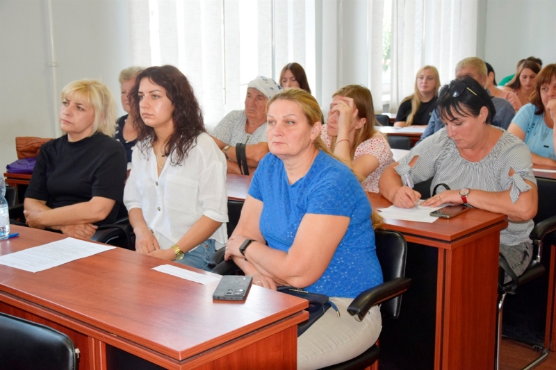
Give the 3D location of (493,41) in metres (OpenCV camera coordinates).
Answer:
(3.68, -2.44, 9.65)

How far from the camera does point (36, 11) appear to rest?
13.4ft

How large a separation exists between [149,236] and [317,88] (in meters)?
4.30

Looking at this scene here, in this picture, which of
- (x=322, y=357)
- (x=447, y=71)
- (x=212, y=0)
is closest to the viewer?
(x=322, y=357)

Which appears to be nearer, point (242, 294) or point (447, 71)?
point (242, 294)

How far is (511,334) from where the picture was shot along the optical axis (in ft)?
10.1

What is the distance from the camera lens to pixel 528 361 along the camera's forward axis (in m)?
2.85

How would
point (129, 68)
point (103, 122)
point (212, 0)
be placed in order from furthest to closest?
point (212, 0), point (129, 68), point (103, 122)

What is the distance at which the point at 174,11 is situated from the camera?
468 centimetres

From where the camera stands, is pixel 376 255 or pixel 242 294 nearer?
pixel 242 294

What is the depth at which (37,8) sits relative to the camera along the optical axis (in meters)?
4.09

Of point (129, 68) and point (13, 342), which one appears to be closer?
point (13, 342)

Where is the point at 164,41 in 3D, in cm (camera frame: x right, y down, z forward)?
(-93, -117, 463)

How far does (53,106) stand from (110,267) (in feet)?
9.38

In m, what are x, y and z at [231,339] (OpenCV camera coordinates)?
(-0.11, 0.35, 1.28)

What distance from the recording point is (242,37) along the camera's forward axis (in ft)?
17.8

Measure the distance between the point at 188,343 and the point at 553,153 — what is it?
3.18 meters

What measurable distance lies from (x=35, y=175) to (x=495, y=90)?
15.1 feet

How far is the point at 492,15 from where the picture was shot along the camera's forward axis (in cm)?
962

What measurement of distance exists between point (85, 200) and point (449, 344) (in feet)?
6.04

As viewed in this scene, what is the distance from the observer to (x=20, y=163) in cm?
354

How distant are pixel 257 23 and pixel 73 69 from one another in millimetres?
1960

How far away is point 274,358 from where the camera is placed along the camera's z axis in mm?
1403
